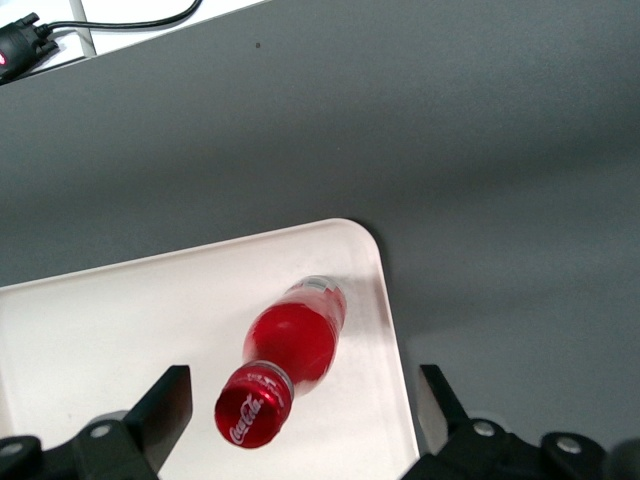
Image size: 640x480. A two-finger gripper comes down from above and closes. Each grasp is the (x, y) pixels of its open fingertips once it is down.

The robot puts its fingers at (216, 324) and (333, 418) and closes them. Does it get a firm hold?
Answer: Yes

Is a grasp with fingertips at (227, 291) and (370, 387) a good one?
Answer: No

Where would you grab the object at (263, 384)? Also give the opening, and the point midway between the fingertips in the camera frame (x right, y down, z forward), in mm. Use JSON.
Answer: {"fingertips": [[218, 353], [315, 410]], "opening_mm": 50, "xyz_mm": [-26, 63, 170]}

